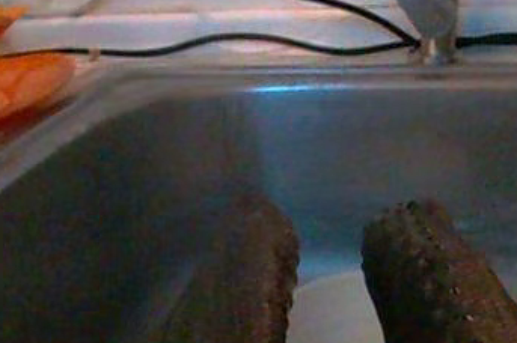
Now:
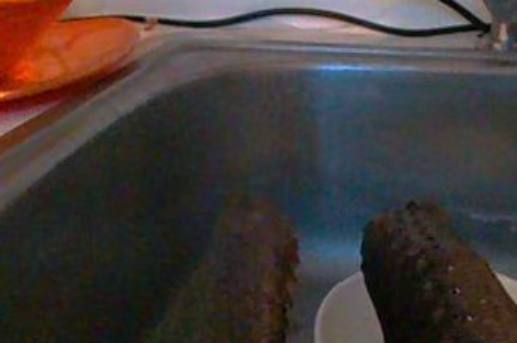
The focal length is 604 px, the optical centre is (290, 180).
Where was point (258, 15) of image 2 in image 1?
[199, 42]
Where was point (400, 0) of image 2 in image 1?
[333, 21]
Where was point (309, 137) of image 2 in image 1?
[253, 158]
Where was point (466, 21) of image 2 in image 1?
[397, 38]
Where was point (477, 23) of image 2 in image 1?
[407, 39]
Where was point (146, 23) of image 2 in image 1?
[90, 55]
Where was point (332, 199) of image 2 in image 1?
hidden
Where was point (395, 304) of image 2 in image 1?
on the gripper
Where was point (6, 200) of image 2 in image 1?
out of view
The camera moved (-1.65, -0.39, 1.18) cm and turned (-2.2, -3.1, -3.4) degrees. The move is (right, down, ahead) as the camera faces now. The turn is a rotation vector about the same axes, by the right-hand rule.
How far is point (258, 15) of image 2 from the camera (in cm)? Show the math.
Same point in image 1: (199, 42)
Lens distortion: small
With the camera's turn undone = (199, 42) rotated by (2.2, 3.1, 3.4) degrees = (240, 14)
Disparity in x = 240 − 258 = -18 px
Pixels from centre = 240 − 290 = -50 px
Depth = (focal length × move right − pixels from centre × move ahead) / disparity = (604 × (-1.65) − (-50) × 1.18) / (-18) = (-996.6 − (-59)) / (-18) = -937.6 / (-18) = 52.1 cm
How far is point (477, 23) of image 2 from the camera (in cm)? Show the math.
Same point in image 1: (407, 39)
Lens distortion: small
With the camera's turn undone = (407, 39) rotated by (2.2, 3.1, 3.4) degrees = (452, 21)
Disparity in x = 452 − 477 = -25 px
Pixels from centre = 452 − 290 = 162 px
Depth = (focal length × move right − pixels from centre × move ahead) / disparity = (604 × (-1.65) − 162 × 1.18) / (-25) = (-996.6 − 191.16) / (-25) = -1187.76 / (-25) = 47.5 cm
